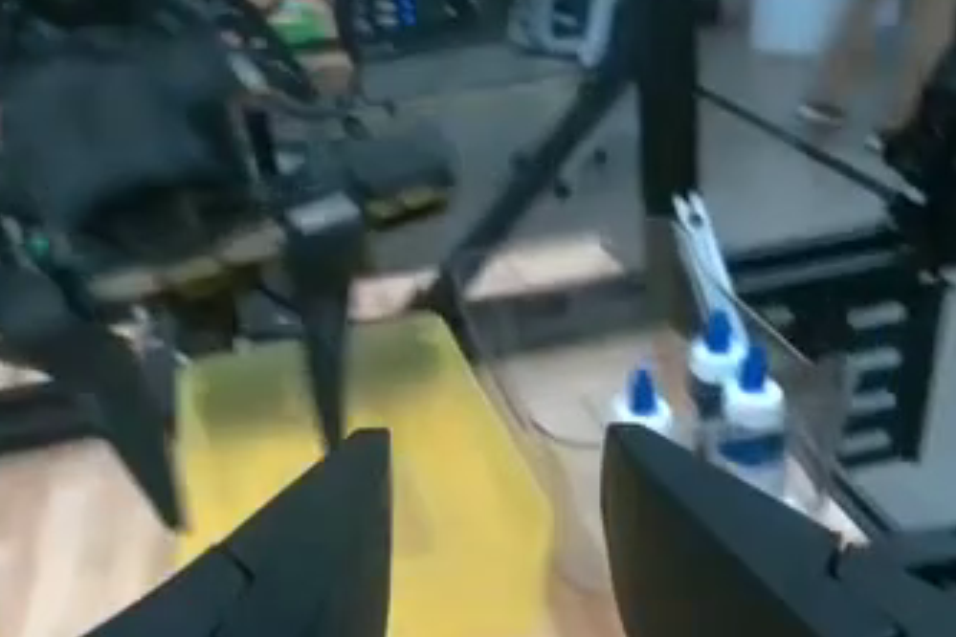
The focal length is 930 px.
After a quarter turn to the right, which edge would the blue cap at pixel (756,357) be closer to, the bottom or top?
bottom

To tow the blue cap at pixel (756,357) further from the centre of the photo, which side of it should the rope be tied to, left or right?
right

